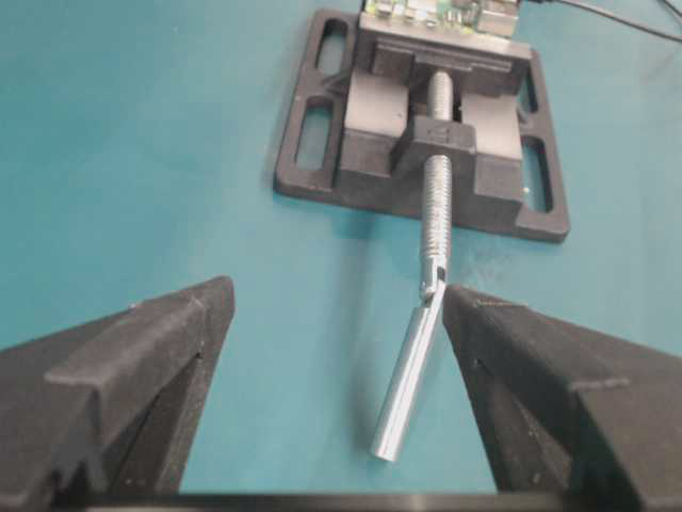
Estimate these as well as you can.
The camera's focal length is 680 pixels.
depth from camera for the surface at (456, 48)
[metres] 0.393 m
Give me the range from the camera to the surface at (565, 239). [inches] 14.9 in
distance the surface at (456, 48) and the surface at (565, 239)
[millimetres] 126 mm
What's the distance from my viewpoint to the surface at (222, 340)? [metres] 0.157 m
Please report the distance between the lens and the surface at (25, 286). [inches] 12.0 in
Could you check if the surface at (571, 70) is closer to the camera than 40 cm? no
